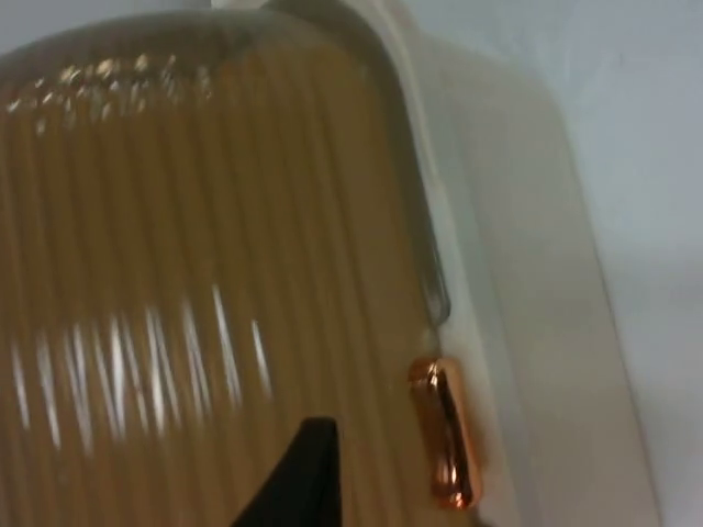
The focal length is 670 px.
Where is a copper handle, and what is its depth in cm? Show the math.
Location: (445, 434)
Edges: (423, 437), (469, 428)
Size in the image = √((469 − 423)² + (437 − 428)²) = 47 px
Actual size ≈ 1.4 cm
Depth = focal length × actual size ÷ size in the image = 670 × 1.4 ÷ 47 = 20.0 cm
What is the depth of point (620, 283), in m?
0.29
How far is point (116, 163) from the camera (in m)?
0.21
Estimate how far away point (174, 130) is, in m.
0.21
